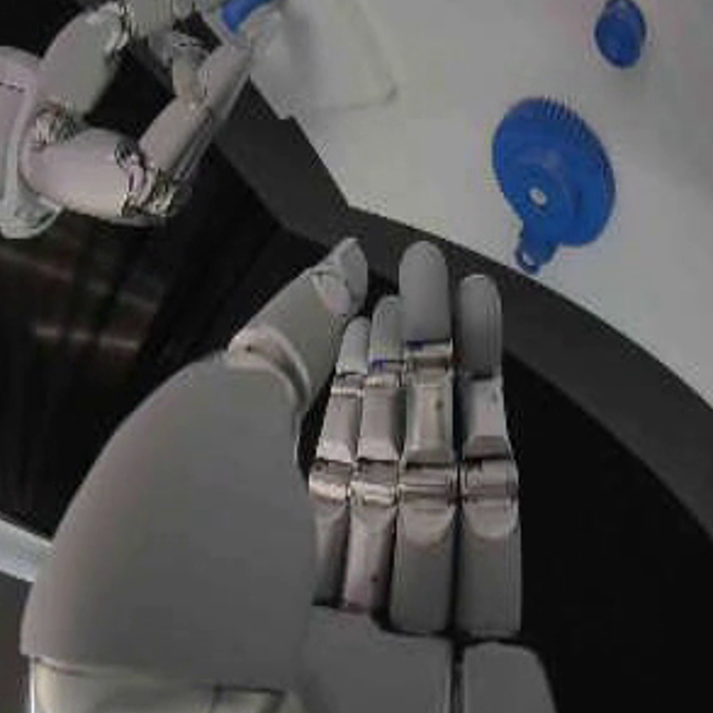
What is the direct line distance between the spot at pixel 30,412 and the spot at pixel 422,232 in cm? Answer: Just about 132.0 centimetres.
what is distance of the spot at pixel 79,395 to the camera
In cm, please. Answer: 88.9 centimetres, roughly.
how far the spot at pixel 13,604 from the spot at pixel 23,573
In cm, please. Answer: That's roughly 12.8 centimetres.
